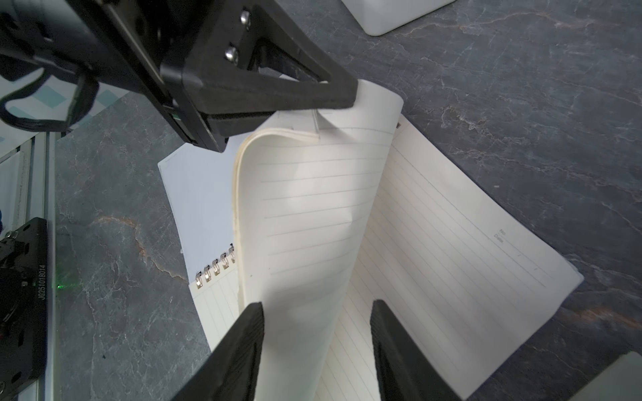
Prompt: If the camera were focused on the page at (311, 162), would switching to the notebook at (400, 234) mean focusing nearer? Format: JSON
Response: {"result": "no"}

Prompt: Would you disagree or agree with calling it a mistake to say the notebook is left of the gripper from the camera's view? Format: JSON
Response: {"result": "agree"}

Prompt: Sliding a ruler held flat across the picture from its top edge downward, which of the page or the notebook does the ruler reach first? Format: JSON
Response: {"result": "the page"}

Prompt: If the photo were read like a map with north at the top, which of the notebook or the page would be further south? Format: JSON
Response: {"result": "the notebook"}

